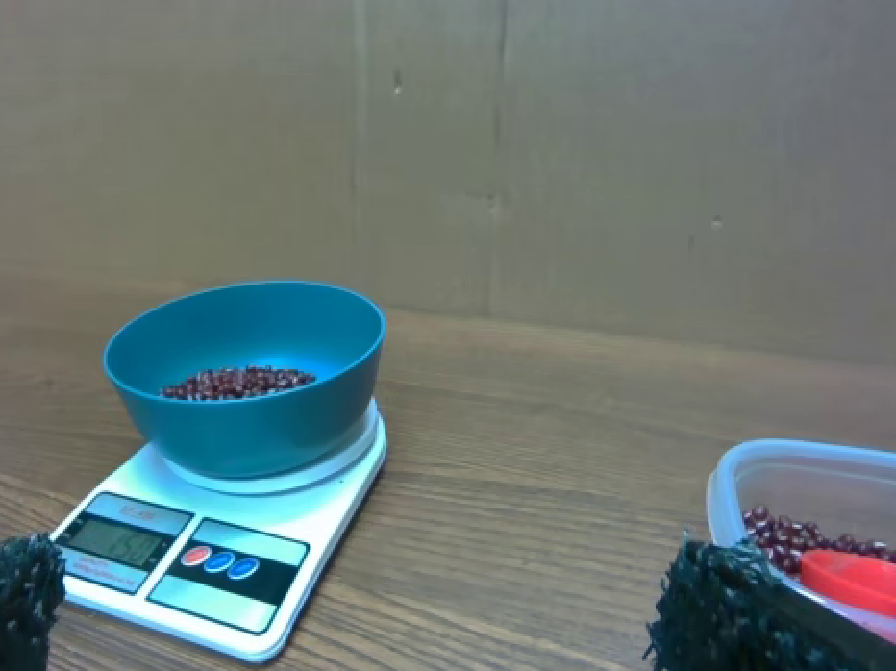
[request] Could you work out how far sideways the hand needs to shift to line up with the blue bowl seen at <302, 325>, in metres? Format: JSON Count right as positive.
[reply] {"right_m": -0.050}
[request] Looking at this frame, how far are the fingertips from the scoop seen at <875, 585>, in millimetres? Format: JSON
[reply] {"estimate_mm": 247}
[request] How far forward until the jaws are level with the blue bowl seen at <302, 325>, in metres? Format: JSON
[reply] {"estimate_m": 0.345}
